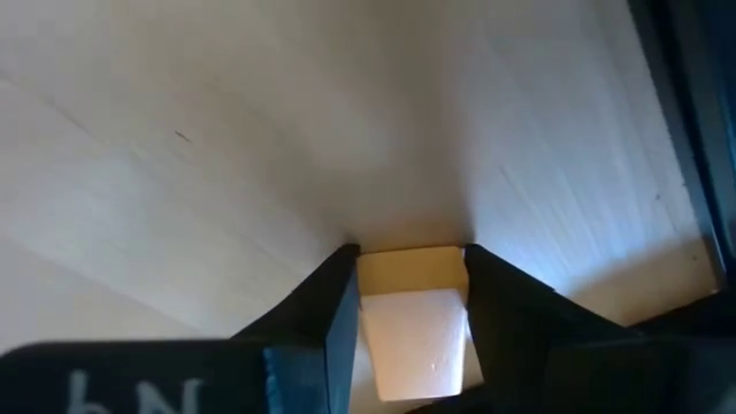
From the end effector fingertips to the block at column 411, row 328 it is 1.7 cm.
